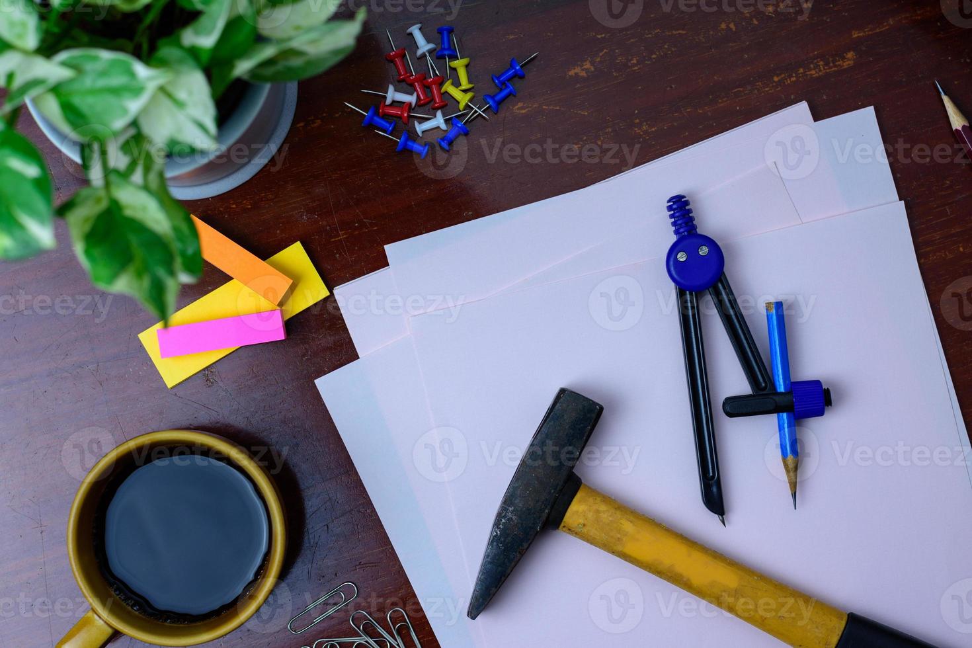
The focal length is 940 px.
[request] Checking: how far is the white paper sheet at 393,308 from the blue pencil at 783,387? I need it in m. Tell me briefly.
[reply] I'd say 0.161 m.
[request] What is the distance between the camera and the paper clip at 328,611? I need it in m. Tell me briefly.
[reply] About 0.386 m from the camera.
[request] What distance separates the white paper sheet at 393,308 from the camera? I need it in m. Tell me briefly.
[reply] Somewhere near 0.388 m.
[request] Range to the orange sticky note at 242,264? I need it in m. Tell me briefly.
[reply] Maybe 0.378 m.
